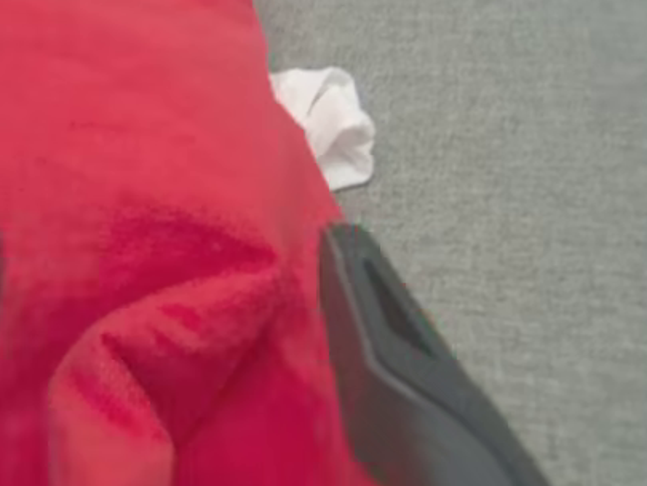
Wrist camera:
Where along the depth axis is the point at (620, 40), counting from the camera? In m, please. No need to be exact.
From the viewpoint of this photo, the point at (620, 40) is 0.19 meters away.
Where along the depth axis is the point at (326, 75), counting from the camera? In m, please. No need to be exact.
From the viewpoint of this photo, the point at (326, 75) is 0.17 meters away.
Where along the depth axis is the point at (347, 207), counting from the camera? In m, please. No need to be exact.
From the viewpoint of this photo, the point at (347, 207) is 0.17 meters away.
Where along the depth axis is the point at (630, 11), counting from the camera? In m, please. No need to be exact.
From the viewpoint of this photo, the point at (630, 11) is 0.20 meters away.
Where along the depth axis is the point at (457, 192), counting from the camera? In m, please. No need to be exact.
From the viewpoint of this photo, the point at (457, 192) is 0.17 meters away.
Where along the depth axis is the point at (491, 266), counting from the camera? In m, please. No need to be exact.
From the viewpoint of this photo, the point at (491, 266) is 0.16 meters away.
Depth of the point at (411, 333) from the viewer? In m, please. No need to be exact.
The point at (411, 333) is at a depth of 0.09 meters.
